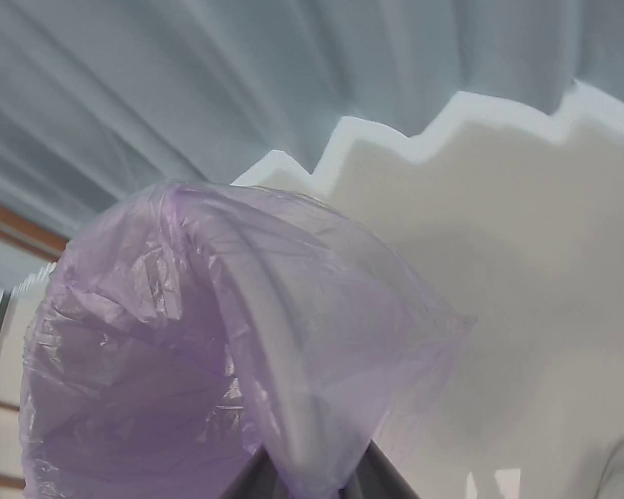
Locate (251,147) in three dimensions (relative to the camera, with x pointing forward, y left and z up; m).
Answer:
(0.493, 0.114, 0.194)

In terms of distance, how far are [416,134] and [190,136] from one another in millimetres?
370

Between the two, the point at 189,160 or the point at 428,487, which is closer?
the point at 428,487

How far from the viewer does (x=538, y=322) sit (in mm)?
219

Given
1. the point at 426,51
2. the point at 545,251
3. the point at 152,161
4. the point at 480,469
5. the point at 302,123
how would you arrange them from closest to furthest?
the point at 480,469
the point at 545,251
the point at 426,51
the point at 302,123
the point at 152,161

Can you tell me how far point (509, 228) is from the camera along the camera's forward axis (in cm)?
27.5

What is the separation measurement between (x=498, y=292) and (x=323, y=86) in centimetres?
37.5

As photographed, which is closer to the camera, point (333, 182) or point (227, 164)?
point (333, 182)

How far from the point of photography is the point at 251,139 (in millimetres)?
482

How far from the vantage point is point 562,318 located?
206mm

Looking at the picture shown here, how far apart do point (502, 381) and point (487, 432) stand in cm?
5.4

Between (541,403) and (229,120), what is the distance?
581 mm

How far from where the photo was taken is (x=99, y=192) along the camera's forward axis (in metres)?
0.561

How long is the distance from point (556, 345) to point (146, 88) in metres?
0.616

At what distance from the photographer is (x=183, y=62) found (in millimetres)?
339

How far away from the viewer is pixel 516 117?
0.327 meters

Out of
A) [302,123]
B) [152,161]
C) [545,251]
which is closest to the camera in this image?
[545,251]

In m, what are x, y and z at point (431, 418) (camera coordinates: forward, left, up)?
(0.224, -0.123, -0.170)

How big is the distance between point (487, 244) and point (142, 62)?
1.705 feet

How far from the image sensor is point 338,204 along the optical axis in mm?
393

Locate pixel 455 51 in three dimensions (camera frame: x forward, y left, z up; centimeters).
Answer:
(31.5, -20.3, 29.4)

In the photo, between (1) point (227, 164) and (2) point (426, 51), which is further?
(1) point (227, 164)

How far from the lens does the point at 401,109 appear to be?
364 mm
